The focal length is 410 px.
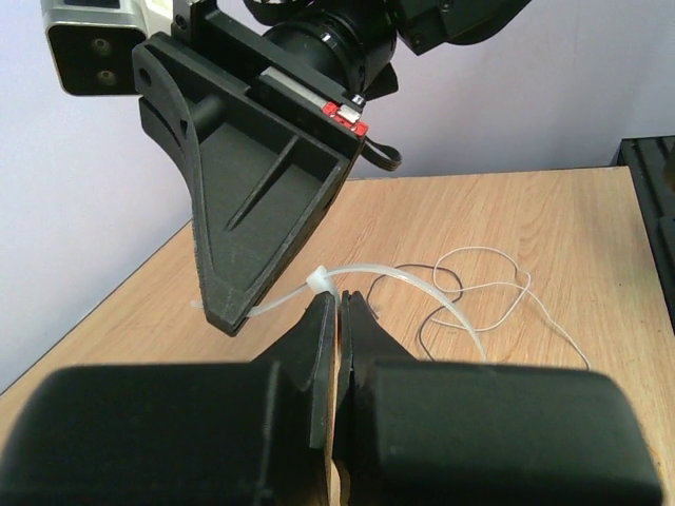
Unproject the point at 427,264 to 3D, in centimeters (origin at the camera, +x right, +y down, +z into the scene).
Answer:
(10.9, 1.2, 50.3)

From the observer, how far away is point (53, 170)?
595mm

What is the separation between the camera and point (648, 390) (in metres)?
0.315

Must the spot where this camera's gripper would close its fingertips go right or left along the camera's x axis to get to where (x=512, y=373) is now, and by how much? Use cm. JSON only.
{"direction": "right", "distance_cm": 2.0}

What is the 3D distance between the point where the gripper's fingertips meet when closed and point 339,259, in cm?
40.7

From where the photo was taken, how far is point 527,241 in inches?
19.17

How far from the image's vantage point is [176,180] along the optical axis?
801mm

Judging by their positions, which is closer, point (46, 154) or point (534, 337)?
point (534, 337)

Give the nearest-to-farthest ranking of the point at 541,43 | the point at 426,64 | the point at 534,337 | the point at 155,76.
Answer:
1. the point at 155,76
2. the point at 534,337
3. the point at 541,43
4. the point at 426,64

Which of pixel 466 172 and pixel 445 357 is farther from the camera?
pixel 466 172

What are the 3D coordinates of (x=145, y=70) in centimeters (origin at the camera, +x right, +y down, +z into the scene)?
(-8.1, -7.8, 17.3)

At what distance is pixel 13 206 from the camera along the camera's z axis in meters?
0.552

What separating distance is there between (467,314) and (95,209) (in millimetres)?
586

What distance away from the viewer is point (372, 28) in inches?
8.73

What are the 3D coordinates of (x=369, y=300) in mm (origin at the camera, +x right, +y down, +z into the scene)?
(37, 54, 476)

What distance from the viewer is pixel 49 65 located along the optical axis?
585 millimetres

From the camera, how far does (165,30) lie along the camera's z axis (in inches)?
7.22

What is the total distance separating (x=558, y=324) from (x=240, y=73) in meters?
0.354

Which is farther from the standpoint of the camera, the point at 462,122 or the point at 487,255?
the point at 462,122

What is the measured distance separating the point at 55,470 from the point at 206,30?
18.5 cm

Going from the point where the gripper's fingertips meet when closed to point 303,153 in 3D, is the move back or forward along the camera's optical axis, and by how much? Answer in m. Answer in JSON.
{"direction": "forward", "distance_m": 0.021}

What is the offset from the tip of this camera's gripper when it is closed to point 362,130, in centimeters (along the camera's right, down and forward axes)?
(1.6, -6.7, 1.5)

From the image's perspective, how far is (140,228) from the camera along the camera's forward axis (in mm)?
732

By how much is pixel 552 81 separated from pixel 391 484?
2.271 feet

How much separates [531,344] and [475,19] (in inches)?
11.23

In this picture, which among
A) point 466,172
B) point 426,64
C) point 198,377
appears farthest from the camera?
point 466,172

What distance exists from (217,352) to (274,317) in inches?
2.98
